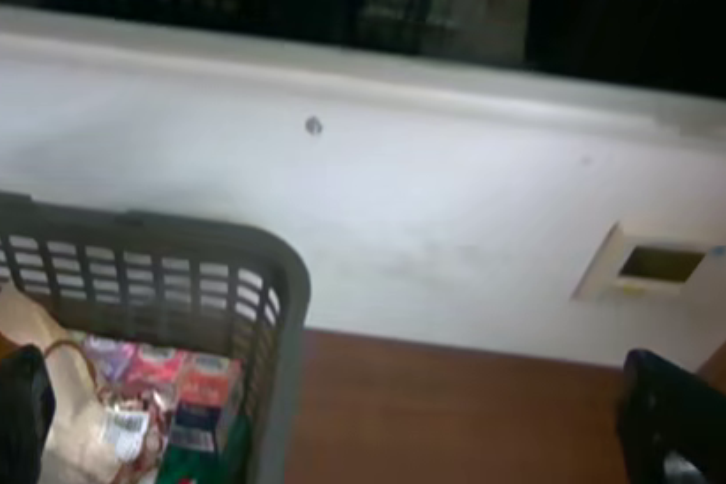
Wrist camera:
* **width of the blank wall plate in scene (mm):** 143
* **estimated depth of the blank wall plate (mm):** 654
